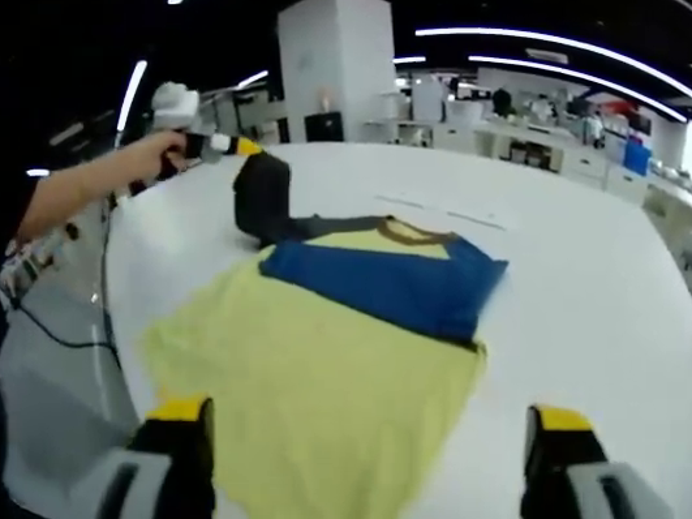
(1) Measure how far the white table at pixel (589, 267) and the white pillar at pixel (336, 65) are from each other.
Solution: 2953 mm.
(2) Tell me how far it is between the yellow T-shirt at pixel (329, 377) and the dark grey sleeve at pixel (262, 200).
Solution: 304 mm.
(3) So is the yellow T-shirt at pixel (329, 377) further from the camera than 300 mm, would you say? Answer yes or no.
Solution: No.
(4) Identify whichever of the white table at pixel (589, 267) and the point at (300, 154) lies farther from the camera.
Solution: The point at (300, 154).
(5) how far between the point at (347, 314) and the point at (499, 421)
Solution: 190 mm.
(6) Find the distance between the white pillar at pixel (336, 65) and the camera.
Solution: 2367 mm.
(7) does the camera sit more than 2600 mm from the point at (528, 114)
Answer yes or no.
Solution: Yes.
